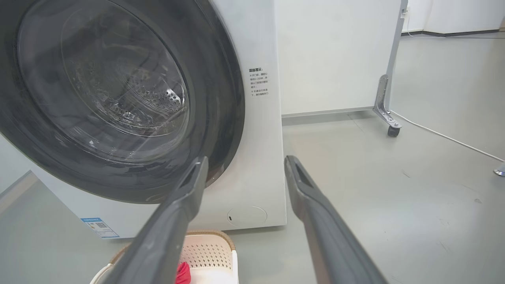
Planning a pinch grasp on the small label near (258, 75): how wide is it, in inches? 1.2
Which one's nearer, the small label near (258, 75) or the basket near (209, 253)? small label
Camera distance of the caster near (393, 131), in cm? 86.0
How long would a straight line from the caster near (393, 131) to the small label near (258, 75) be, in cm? 82.3
